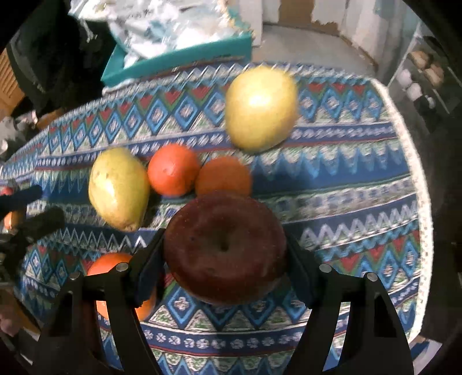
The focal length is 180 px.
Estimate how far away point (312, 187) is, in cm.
15.8
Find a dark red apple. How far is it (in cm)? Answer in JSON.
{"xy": [225, 245], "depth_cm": 8.7}
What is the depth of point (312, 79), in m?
0.178
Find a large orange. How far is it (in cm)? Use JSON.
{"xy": [173, 167], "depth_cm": 13.9}
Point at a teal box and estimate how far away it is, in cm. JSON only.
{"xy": [236, 47], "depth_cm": 28.6}
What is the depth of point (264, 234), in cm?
8.9
